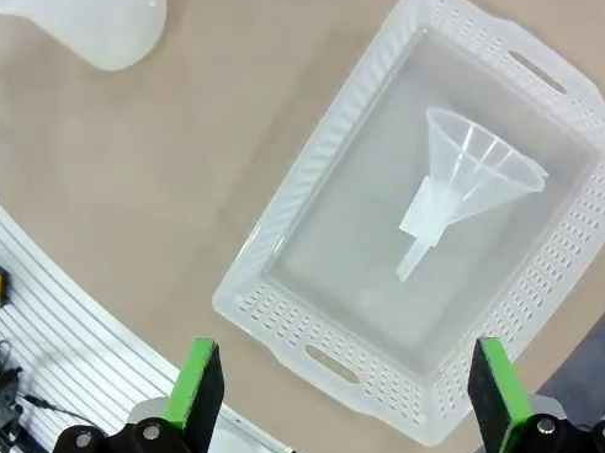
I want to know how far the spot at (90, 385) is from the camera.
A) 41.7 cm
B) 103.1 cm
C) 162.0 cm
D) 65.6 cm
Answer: D
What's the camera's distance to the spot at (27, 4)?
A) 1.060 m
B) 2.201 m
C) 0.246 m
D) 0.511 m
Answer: C
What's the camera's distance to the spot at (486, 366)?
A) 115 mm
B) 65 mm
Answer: A
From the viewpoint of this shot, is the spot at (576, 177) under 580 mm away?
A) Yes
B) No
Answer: A
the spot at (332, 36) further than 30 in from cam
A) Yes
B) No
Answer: B
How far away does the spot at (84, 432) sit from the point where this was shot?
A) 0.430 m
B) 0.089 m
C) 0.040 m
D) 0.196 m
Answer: B
